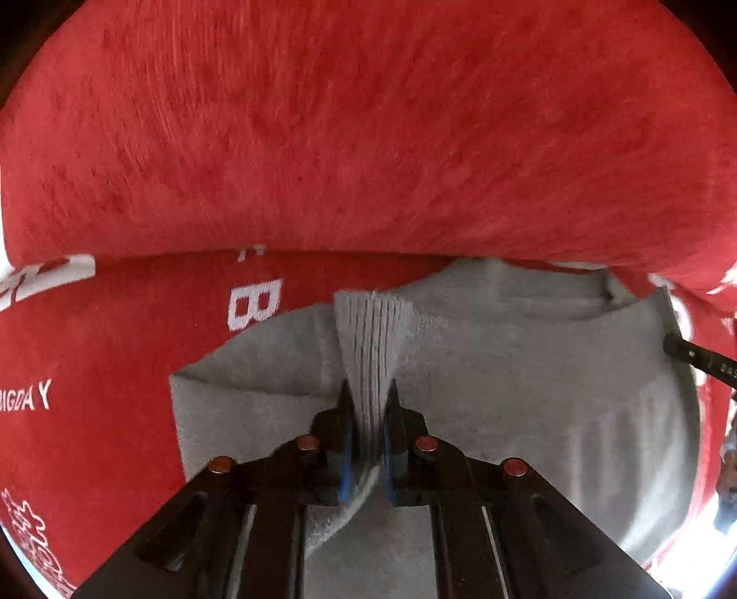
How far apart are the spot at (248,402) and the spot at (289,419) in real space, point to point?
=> About 0.023 meters.
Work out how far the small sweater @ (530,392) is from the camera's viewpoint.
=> About 0.145 meters.
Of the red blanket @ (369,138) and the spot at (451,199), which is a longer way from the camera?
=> The spot at (451,199).
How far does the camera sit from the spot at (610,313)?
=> About 0.169 meters.
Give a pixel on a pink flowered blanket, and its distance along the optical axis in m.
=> Pink flowered blanket not found.
